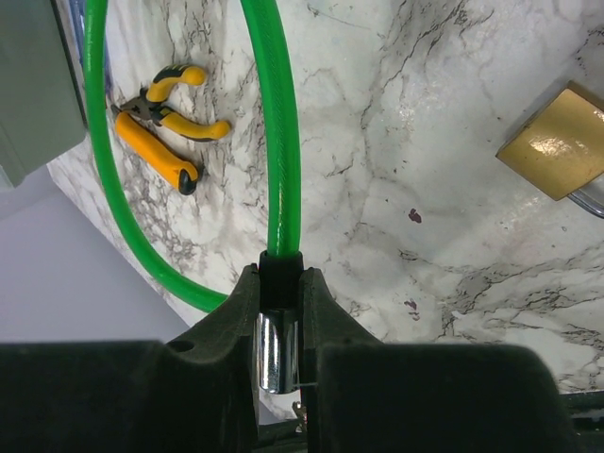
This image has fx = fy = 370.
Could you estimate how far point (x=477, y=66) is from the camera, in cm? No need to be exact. 15cm
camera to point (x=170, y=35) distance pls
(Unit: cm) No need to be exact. 26cm
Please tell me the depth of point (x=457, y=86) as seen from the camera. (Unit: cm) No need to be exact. 16cm
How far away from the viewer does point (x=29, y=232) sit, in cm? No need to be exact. 80cm
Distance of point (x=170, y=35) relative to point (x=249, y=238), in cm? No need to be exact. 18cm
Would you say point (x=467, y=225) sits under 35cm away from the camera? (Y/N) Y
